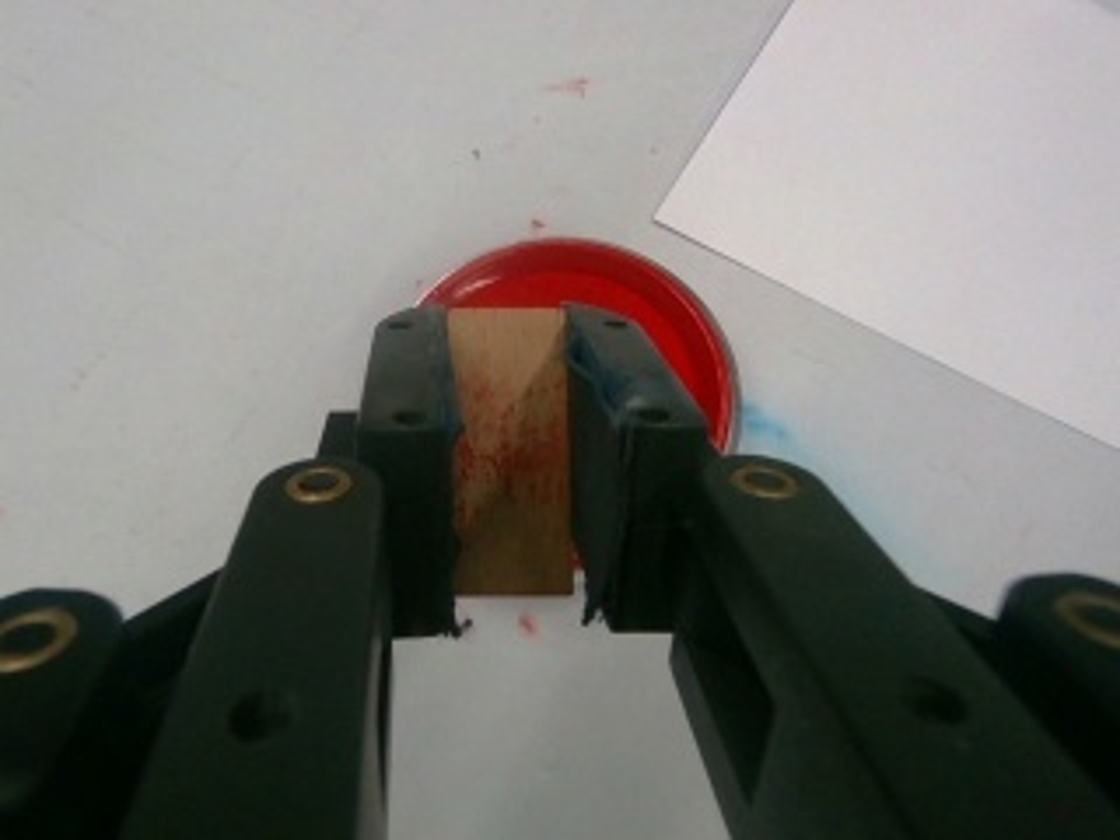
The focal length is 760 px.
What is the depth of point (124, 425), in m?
0.193
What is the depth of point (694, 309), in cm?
16.7
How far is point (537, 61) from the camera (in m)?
0.209
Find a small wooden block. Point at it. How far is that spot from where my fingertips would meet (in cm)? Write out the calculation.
Where the fingertips would meet: pixel (496, 387), depth ≈ 10.8 cm
Small wooden block: pixel (509, 449), depth ≈ 10.6 cm
Ahead = object depth − fingertip depth = 10.6 − 10.8 = -0.2 cm
Right of the fingertips ≈ 0.2 cm
Down from the fingertips ≈ 0.9 cm
Distance = √(ahead² + right² + down²) = √((-0.2)² + 0.2² + 0.9²) = 0.9 cm
